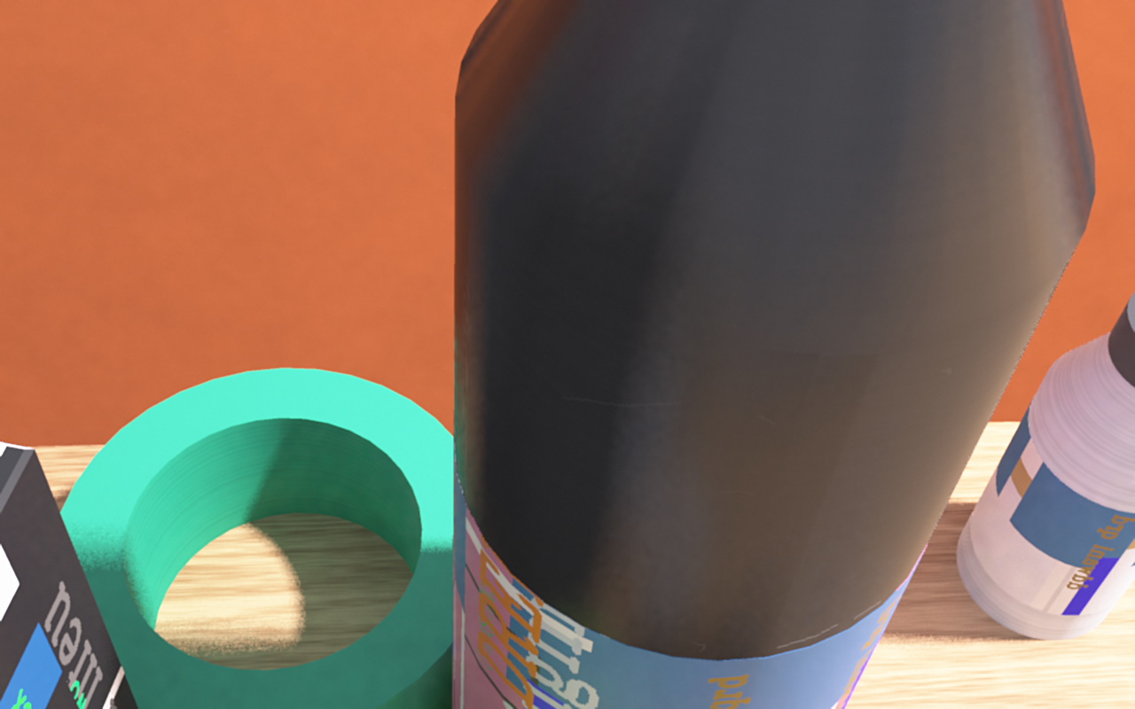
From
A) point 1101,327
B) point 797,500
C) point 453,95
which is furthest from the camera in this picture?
point 1101,327

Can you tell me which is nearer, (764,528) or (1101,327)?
(764,528)

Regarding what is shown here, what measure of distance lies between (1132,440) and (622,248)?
22.4 centimetres

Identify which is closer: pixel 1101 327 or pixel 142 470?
pixel 142 470

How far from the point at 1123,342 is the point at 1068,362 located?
0.084ft

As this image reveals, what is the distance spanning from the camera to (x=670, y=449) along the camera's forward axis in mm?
179

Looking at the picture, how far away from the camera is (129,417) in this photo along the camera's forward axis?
2.858 feet

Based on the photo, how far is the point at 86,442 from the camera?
0.887 m

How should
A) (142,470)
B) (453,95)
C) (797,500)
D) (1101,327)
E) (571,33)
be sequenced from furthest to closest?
(1101,327), (453,95), (142,470), (797,500), (571,33)

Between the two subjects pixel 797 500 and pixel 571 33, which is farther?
pixel 797 500

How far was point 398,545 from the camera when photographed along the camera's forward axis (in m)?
0.403

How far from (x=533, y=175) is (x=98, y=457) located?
237mm

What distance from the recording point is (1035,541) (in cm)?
37.5

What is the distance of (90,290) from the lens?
2.554ft

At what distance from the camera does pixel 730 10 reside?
14.8 cm

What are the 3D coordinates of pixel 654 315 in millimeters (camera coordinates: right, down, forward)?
(10, -5, 162)

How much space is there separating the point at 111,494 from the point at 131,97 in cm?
37.0

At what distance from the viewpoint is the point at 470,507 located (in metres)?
0.234

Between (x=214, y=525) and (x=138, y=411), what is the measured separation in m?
0.496

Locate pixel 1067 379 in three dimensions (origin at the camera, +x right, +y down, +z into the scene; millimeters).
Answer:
(129, 7, 353)

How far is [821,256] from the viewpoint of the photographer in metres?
0.156

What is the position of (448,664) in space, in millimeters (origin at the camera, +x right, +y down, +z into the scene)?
(-30, 78, 343)

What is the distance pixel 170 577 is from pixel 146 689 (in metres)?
0.073
